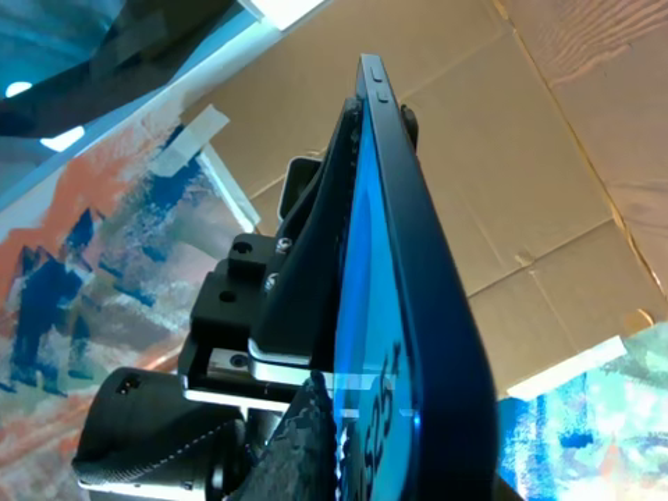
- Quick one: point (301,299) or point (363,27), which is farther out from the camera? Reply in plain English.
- In this photo, of point (363,27) and point (301,299), the more distant one is point (363,27).
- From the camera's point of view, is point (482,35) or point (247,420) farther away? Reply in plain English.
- Of the two, point (247,420) and point (482,35), the farther is point (482,35).
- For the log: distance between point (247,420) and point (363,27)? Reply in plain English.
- The estimated distance from point (363,27) to point (247,420) is 76.3 centimeters.
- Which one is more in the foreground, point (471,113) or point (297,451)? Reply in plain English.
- Of point (471,113) and point (297,451), the camera is closer to point (297,451).
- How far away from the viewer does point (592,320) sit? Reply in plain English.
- From where the picture was taken, point (592,320) is about 82.3 centimeters away.
